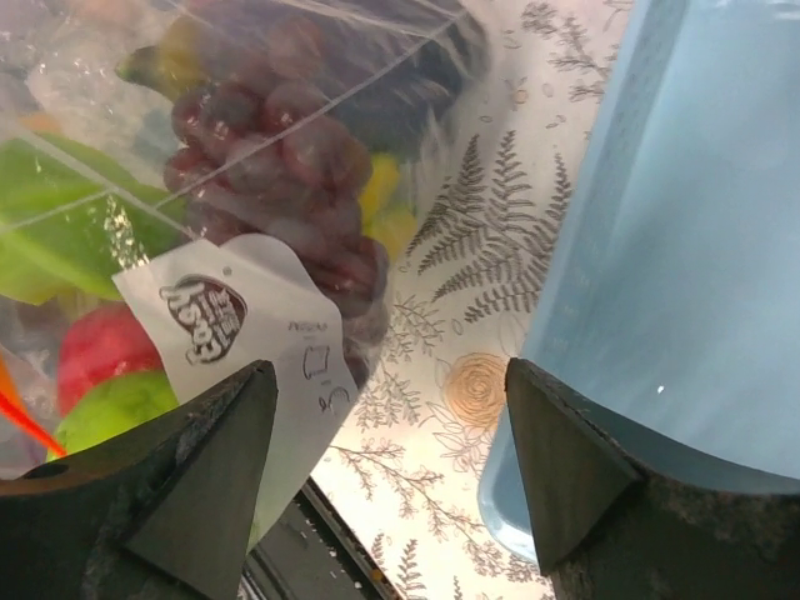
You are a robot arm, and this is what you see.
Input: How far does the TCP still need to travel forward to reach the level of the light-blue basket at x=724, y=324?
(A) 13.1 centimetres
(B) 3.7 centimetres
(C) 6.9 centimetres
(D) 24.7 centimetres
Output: C
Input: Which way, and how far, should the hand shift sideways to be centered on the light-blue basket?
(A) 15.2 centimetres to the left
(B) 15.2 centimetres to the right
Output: B
